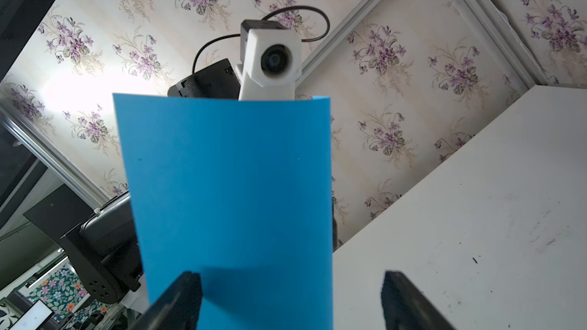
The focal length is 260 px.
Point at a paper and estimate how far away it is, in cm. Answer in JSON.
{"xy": [198, 233], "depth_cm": 9.1}
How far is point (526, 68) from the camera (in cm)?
60.6
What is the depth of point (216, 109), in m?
0.083
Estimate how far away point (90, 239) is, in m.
0.383
